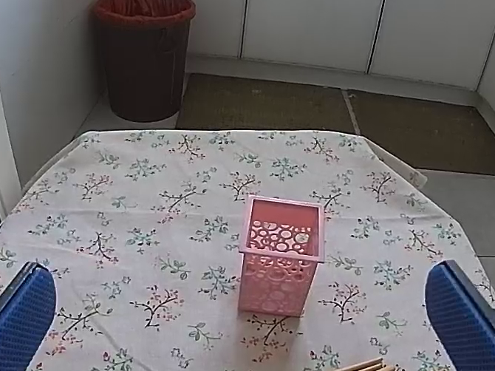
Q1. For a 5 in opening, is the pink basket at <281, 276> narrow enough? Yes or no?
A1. Yes

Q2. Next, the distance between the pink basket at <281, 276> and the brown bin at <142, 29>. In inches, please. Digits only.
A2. 31.2

